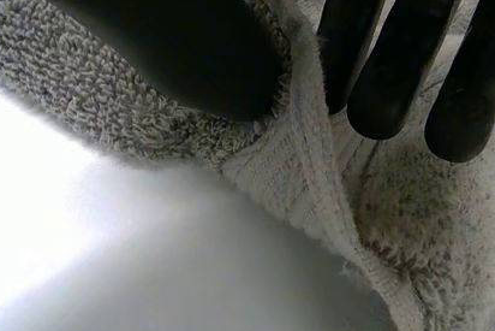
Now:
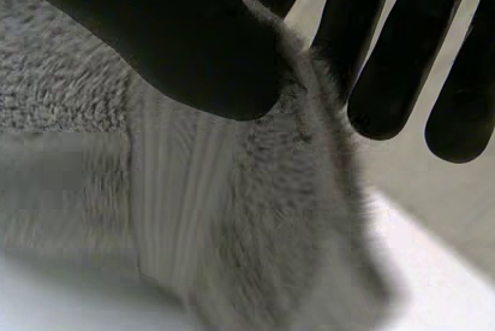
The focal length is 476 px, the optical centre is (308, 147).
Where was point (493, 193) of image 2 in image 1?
out of view
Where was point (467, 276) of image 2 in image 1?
out of view
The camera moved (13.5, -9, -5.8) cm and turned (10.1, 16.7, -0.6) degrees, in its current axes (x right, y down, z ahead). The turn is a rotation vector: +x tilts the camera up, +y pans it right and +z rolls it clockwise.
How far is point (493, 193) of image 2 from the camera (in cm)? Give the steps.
Same point in image 1: out of view, so can't triangulate
Depth ≈ 63.7 cm
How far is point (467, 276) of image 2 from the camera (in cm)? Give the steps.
Same point in image 1: out of view, so can't triangulate
Depth ≈ 62.5 cm
